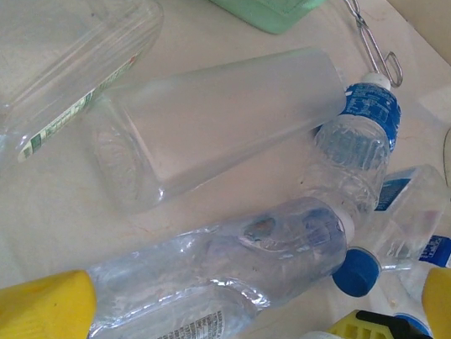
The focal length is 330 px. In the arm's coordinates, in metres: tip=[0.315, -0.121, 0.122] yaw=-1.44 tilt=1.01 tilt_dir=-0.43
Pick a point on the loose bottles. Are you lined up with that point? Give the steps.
Loose bottles: pixel (260, 248)
Where the gripper would land, going straight down: (126, 286)
Error right in the picture ~ 0.054 m
Error up in the picture ~ 0.019 m
Picture right, in the arm's axes = (cos(yaw), sin(yaw)) = (cos(-1.44), sin(-1.44)) = (0.130, -0.991)
Picture up, in the arm's axes = (-sin(yaw), cos(yaw)) = (0.991, 0.130)
Move = error right * picture right + error up * picture up = 0.054 * (0.130, -0.991) + 0.019 * (0.991, 0.130) = (0.026, -0.051) m
Goal = tip + move = (0.315, -0.121) + (0.026, -0.051) = (0.341, -0.172) m
Distance to move = sqrt(0.026**2 + (-0.051)**2) = 0.057 m
Lined up (within 0.02 m)? 0.057 >= 0.02, so no
